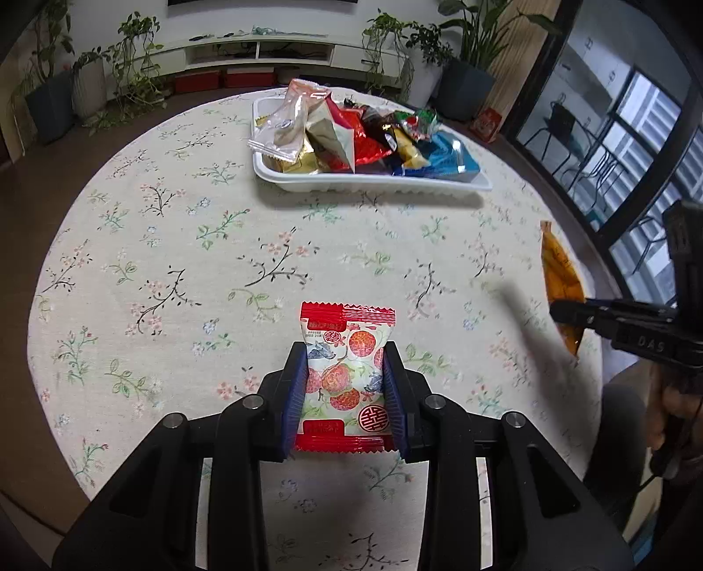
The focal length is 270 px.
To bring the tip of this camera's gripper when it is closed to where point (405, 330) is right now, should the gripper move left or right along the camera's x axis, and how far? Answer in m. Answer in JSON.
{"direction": "right", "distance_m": 0.047}

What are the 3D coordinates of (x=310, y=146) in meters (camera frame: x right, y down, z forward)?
(-0.034, -0.141, 0.258)

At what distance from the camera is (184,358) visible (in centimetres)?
16.0

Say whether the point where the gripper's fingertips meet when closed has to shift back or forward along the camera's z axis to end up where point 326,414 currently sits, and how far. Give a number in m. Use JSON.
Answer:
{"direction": "back", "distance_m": 0.025}

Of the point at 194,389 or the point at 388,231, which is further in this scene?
the point at 388,231

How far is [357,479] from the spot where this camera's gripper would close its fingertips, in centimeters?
9.3

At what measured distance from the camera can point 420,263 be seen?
235 millimetres

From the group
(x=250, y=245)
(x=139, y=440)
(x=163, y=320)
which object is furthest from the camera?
(x=250, y=245)

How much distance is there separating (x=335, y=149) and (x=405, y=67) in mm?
2211

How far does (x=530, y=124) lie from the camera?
198.7 centimetres

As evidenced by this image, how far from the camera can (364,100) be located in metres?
0.457

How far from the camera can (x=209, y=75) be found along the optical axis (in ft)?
4.692

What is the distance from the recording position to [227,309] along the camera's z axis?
0.617 feet

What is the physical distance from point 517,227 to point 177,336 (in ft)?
1.311

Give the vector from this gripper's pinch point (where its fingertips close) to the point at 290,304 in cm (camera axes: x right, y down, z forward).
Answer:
(-3.9, -1.7, 7.1)

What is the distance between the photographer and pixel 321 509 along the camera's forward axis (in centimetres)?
12.5

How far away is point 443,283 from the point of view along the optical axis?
0.225m

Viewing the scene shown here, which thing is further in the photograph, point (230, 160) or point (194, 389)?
point (230, 160)

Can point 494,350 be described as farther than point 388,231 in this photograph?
No

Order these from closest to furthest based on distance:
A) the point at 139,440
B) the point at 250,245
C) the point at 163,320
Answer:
1. the point at 139,440
2. the point at 163,320
3. the point at 250,245

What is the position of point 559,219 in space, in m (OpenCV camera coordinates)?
(1.765, -0.504, 1.632)

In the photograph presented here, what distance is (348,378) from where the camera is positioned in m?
0.113

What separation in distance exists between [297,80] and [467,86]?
7.518 feet

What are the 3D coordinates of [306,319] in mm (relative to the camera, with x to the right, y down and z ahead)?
(-17, 18, 125)

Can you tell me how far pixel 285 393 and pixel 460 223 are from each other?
265 millimetres

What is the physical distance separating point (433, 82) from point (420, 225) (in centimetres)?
229.5

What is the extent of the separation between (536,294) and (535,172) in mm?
2696
